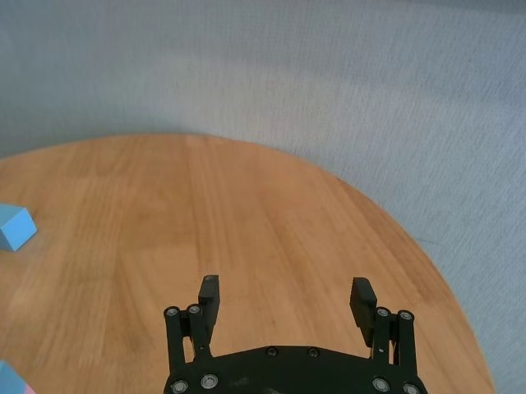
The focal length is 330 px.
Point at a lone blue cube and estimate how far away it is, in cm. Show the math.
Position in the image: (15, 227)
Edge pixels: (18, 206), (18, 249)
Size in pixels = 249 - 206 = 43 px
Actual size ≈ 4.2 cm
Depth = focal length * actual size / size in pixels = 330 * 4.2 / 43 = 32.2 cm
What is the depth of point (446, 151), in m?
0.432
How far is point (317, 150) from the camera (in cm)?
48.2
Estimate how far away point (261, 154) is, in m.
0.477
